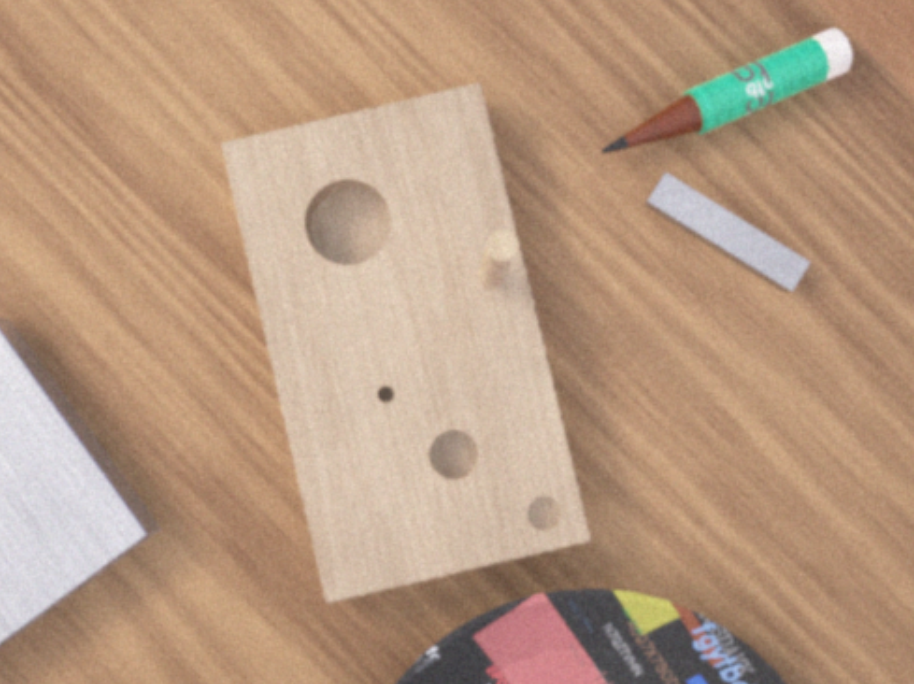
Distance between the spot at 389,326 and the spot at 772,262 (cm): 16
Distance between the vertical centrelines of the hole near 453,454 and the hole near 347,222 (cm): 10
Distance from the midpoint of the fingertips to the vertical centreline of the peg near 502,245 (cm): 11
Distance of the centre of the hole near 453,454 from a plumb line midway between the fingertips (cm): 4
